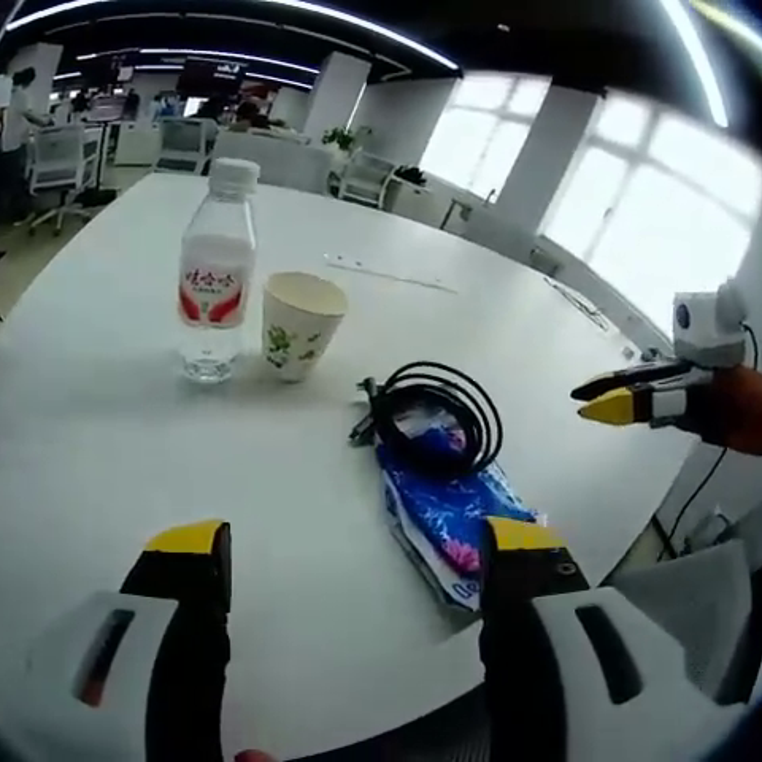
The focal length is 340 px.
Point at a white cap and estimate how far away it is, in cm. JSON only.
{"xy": [235, 175], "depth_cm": 16.7}
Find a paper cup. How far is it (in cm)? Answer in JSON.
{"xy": [305, 326], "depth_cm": 25.4}
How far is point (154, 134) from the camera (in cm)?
322.6
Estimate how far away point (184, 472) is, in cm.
19.8
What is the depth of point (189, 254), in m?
0.187
